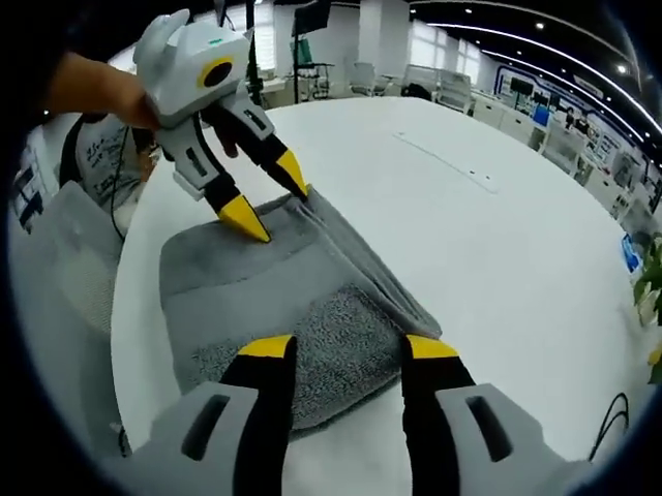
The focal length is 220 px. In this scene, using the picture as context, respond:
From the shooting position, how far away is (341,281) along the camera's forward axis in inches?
5.71

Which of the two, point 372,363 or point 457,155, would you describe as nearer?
point 372,363

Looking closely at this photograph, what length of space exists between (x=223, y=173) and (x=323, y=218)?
95mm

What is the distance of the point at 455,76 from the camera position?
193.2 cm

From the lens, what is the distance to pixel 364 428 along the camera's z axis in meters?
0.106

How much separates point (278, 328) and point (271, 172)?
0.149m

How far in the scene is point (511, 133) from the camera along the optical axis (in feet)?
5.531

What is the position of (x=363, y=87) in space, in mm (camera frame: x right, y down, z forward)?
(362, -2488, 2851)

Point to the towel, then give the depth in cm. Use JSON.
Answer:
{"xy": [279, 279], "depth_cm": 15.2}

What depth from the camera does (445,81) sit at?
6.740 feet

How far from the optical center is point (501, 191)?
0.303 m

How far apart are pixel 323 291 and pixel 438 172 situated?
303mm

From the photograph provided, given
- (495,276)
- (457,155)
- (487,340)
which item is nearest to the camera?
(487,340)

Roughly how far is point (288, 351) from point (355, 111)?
2.394ft

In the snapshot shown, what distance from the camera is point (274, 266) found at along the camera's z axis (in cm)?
16.1

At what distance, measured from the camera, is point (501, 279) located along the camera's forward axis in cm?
18.3

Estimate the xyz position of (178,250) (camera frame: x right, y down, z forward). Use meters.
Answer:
(-0.154, 0.008, 0.165)

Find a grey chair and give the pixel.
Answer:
(62, 269)

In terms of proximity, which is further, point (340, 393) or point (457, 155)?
point (457, 155)
